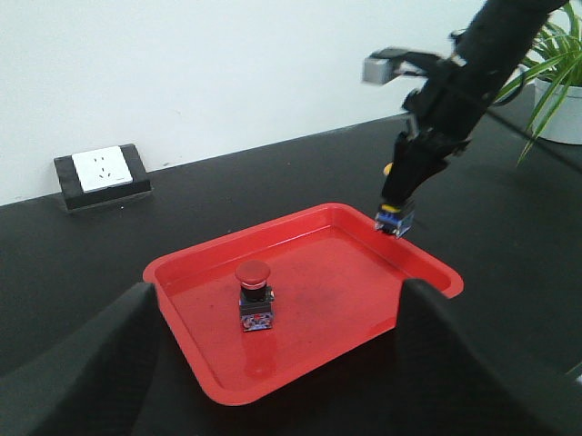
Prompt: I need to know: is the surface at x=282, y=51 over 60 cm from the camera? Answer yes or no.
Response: yes

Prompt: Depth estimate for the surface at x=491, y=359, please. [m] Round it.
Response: I'd estimate 0.08 m.

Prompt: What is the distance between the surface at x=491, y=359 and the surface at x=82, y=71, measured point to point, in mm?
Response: ~849 mm

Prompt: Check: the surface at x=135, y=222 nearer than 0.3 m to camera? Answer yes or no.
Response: no

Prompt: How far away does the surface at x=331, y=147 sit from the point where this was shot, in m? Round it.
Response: Roughly 1.02 m.

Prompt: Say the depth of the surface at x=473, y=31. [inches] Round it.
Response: 15 in.

